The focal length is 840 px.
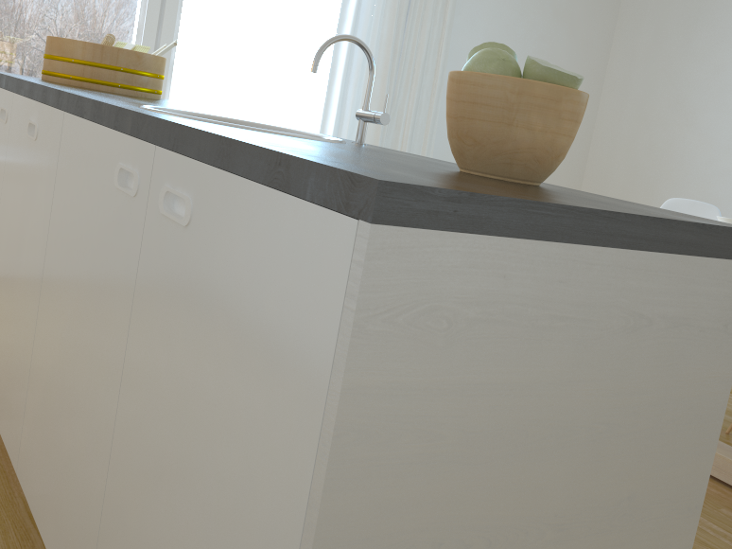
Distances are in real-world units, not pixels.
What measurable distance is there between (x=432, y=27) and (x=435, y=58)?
173 mm

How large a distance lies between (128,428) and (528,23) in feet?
14.8

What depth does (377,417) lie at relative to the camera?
2.64 ft

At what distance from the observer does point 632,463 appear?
1.03 metres

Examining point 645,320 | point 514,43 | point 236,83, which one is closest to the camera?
point 645,320

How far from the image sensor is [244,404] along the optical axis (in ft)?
3.07

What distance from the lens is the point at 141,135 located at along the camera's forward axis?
1.29 metres

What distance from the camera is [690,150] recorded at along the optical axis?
5.06 metres

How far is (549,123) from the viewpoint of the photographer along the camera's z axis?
3.75 feet

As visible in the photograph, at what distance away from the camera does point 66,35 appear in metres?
3.83

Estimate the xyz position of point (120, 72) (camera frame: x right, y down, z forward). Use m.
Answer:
(-0.75, -0.62, 2.50)

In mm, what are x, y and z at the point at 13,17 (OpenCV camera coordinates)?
(-1599, -1164, 3695)

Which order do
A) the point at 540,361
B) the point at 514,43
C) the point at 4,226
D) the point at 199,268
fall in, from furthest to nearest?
the point at 514,43 > the point at 4,226 > the point at 199,268 > the point at 540,361

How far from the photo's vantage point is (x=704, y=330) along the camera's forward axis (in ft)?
3.44

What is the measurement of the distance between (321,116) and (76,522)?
11.4 ft

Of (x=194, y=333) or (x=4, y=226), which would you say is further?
(x=4, y=226)

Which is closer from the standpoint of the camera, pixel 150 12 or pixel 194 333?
pixel 194 333

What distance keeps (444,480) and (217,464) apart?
0.28 meters

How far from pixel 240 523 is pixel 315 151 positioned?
45cm

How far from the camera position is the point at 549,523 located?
3.21ft

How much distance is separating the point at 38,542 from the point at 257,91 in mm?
3042

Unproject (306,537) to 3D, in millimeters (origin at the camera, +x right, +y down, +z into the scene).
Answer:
(-56, 248, 810)

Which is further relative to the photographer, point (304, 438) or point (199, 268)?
point (199, 268)
